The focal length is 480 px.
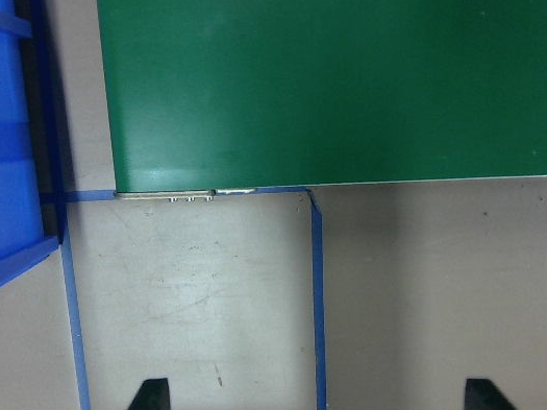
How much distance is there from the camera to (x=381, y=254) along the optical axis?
463 mm

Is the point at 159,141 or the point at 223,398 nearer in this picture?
the point at 159,141

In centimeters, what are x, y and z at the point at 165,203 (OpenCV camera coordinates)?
(-10.2, -0.1, 45.7)

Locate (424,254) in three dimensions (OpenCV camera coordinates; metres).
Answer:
(0.146, 0.047, 0.463)

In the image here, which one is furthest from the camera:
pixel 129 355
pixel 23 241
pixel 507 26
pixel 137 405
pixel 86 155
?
pixel 129 355

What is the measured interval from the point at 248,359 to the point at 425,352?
178 mm

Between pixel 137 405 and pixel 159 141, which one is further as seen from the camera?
pixel 159 141

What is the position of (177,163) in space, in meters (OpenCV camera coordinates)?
(-0.075, -0.033, 0.383)

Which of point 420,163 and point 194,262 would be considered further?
point 194,262

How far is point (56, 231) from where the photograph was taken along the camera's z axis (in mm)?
462

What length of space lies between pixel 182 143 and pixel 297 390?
276mm

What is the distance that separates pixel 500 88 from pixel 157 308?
361 mm

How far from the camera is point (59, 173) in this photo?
0.453m

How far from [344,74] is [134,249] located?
253mm

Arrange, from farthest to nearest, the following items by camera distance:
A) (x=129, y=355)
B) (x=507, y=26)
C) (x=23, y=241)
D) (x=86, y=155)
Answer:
1. (x=129, y=355)
2. (x=86, y=155)
3. (x=23, y=241)
4. (x=507, y=26)

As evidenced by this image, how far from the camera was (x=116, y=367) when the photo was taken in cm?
48.5

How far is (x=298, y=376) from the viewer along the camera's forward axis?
0.484 metres

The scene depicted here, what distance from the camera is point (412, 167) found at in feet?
1.252

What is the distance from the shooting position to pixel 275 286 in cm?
46.9

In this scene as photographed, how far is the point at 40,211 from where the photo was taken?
455mm

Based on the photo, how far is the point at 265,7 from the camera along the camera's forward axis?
0.365m

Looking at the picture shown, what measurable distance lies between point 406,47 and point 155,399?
0.323 m

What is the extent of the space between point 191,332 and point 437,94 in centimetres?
31.5
